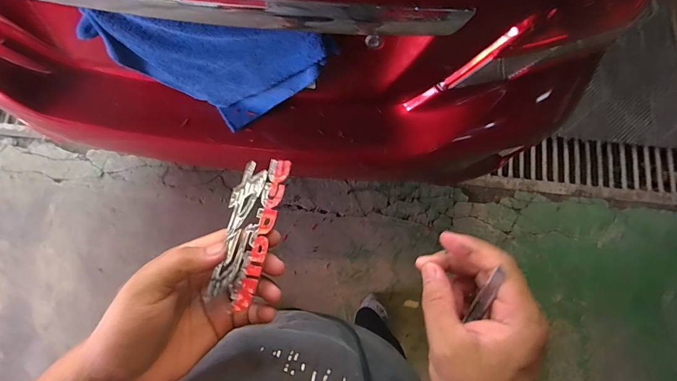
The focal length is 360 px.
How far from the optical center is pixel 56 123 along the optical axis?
126.8 centimetres

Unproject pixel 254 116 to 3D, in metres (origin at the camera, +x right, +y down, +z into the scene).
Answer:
(-0.189, -0.165, 0.802)

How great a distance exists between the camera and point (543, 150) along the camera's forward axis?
1.569 metres

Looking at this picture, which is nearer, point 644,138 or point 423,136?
point 423,136

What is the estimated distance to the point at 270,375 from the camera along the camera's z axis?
31.2 centimetres

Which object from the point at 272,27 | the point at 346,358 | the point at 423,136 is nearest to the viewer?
the point at 346,358

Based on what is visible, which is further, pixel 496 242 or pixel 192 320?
pixel 496 242

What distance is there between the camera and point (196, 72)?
70.1 centimetres

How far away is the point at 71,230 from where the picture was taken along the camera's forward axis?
134.9cm

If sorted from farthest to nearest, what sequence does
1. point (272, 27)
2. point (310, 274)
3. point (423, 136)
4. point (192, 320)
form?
point (310, 274), point (423, 136), point (272, 27), point (192, 320)

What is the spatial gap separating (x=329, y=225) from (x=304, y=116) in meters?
0.680

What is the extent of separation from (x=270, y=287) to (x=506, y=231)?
1.365 m

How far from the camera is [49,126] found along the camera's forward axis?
1258 mm

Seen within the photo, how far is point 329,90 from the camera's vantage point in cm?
76.1

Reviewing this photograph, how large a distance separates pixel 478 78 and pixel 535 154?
0.943 m

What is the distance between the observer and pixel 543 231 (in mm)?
1452

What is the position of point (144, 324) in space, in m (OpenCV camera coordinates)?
(-0.135, 0.093, 0.249)

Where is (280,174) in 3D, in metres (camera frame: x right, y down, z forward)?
(-0.052, -0.014, 0.318)

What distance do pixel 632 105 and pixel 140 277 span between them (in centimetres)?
210.6

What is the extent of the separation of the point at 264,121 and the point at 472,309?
0.652m

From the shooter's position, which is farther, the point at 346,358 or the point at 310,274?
the point at 310,274

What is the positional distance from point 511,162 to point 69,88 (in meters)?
1.587

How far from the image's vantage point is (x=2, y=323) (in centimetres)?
126.1
